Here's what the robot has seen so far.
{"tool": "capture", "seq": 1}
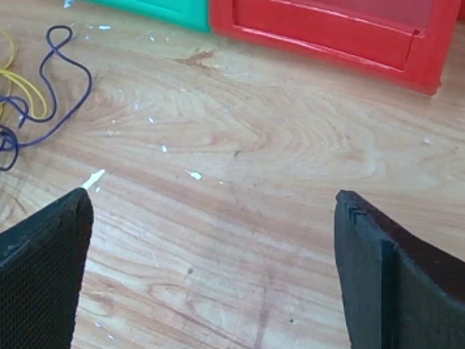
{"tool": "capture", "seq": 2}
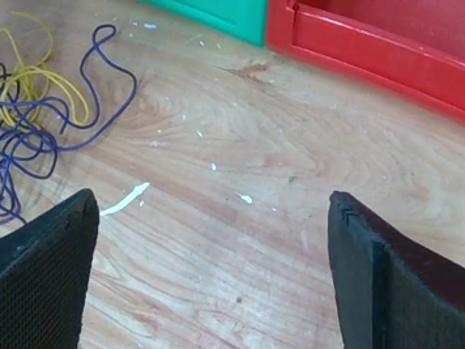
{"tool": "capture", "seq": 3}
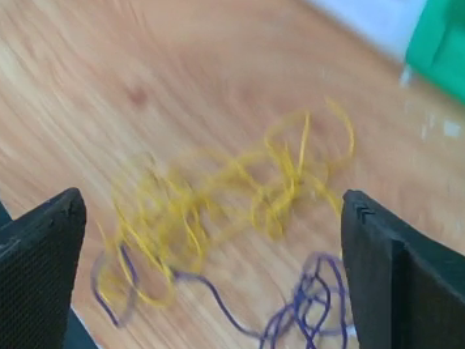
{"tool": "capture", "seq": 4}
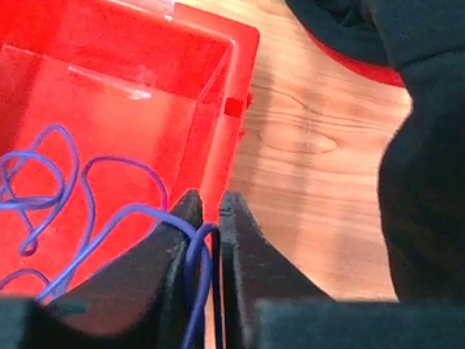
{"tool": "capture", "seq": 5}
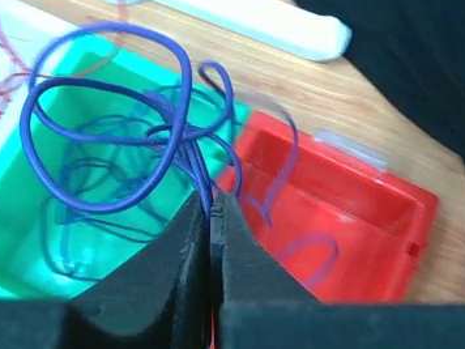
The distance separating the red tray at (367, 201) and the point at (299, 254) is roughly 6.2 centimetres.
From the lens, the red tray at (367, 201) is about 35.3 centimetres away.
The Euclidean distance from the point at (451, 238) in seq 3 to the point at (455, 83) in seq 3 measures 7.3 centimetres.
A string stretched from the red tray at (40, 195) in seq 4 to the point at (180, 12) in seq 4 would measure 11.1 centimetres.
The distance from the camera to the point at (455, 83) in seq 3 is 26.0 centimetres.
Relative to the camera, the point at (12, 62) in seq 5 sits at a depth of 40.6 centimetres.
